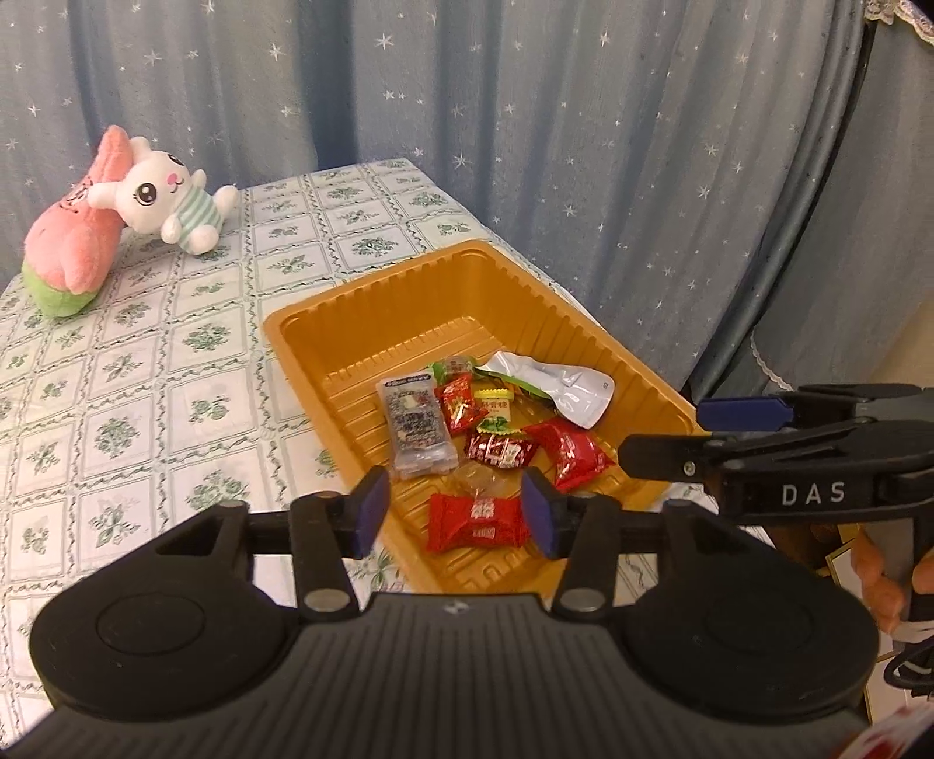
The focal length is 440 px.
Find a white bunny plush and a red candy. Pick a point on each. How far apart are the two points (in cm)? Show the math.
White bunny plush: pixel (163, 198), depth ≈ 40.6 cm
Red candy: pixel (578, 459), depth ≈ 28.1 cm
Gap in the image plane ≈ 50.6 cm
Depth gap = 40.6 - 28.1 = 12.5 cm
Distance = √(gap in the image plane² + depth gap²) = √(50.6² + 12.5²) = 52.1 cm
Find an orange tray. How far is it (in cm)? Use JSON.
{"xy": [462, 299], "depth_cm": 40.8}
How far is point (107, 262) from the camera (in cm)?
40.1
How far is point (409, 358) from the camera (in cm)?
37.8
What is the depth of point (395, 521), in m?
0.215
